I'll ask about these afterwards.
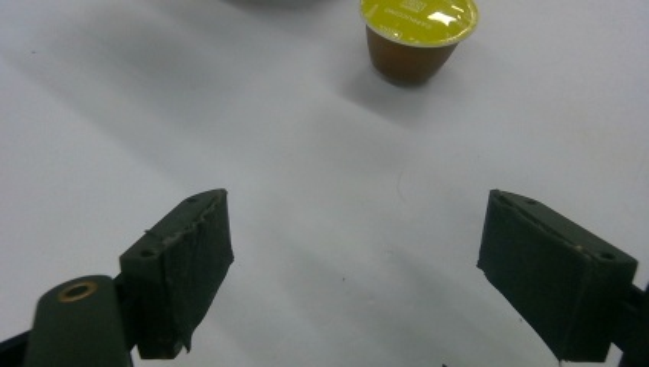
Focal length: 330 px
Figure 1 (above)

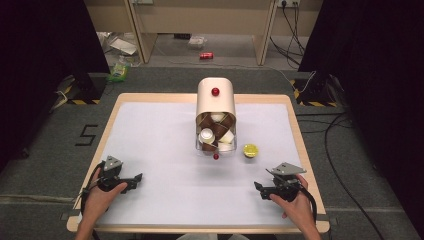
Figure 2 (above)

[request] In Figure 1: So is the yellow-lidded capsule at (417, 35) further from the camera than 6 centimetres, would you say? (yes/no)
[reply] Yes
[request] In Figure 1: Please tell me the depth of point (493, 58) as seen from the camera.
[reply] It's roughly 18.7 centimetres from the lens.
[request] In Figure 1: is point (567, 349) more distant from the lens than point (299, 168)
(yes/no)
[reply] No
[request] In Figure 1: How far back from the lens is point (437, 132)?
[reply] Maybe 16.0 centimetres.
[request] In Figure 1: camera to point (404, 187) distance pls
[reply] Estimated at 14.5 centimetres.
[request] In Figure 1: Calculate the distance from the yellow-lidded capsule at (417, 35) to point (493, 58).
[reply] Roughly 7.3 centimetres in a straight line.
